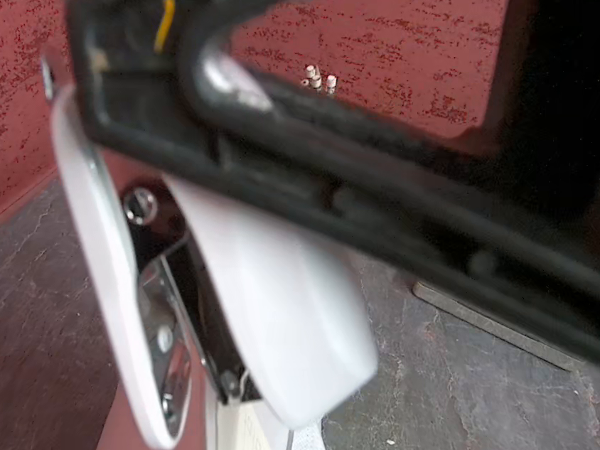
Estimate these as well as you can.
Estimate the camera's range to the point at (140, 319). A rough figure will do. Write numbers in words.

seven centimetres

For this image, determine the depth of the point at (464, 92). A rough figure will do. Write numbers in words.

sixty centimetres

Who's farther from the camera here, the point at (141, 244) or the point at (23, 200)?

the point at (23, 200)

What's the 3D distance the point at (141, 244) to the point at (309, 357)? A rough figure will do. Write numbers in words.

three centimetres

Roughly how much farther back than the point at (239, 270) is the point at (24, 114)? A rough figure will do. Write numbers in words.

forty-four centimetres

